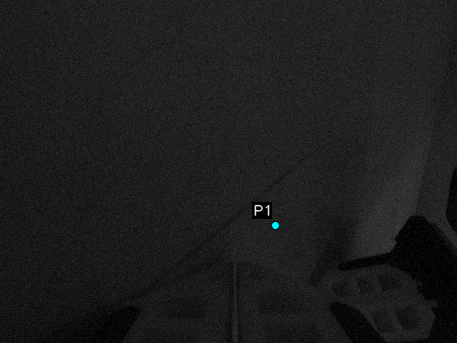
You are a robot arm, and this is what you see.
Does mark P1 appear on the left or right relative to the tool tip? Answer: Right.
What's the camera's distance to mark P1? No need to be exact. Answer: Around 0.12 metres.
